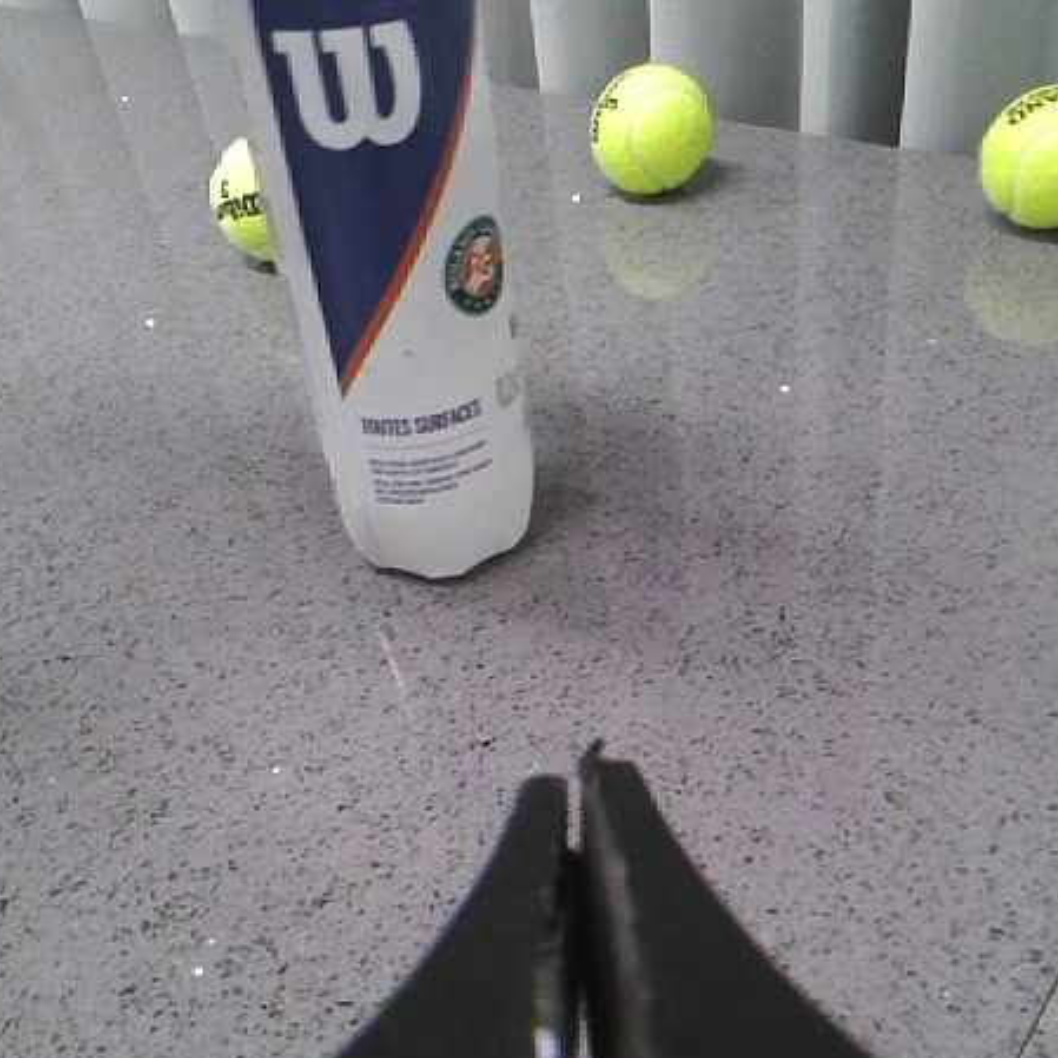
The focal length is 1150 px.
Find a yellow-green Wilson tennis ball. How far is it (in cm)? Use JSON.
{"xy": [234, 199], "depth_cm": 58.6}
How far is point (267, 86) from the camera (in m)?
0.286
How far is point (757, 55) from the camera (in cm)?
69.0
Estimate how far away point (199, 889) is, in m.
0.308
